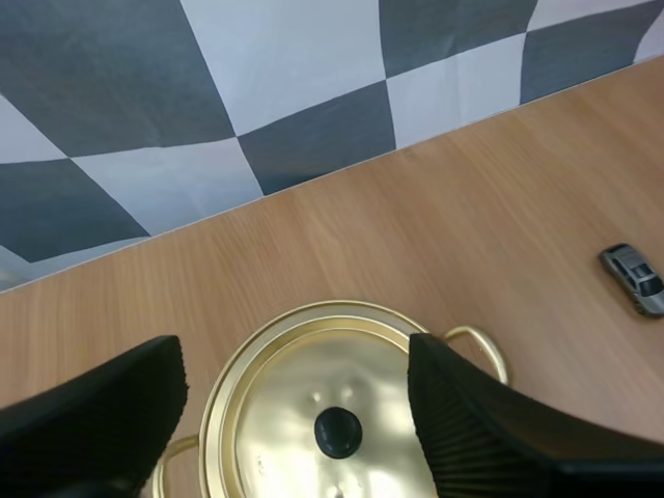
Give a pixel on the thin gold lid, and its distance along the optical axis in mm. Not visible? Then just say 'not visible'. (x=297, y=398), 266 millimetres
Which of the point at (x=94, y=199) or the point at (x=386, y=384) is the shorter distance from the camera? point at (x=386, y=384)
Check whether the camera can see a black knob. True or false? true
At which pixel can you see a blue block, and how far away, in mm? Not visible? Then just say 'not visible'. not visible
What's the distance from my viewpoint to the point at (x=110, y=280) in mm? 399
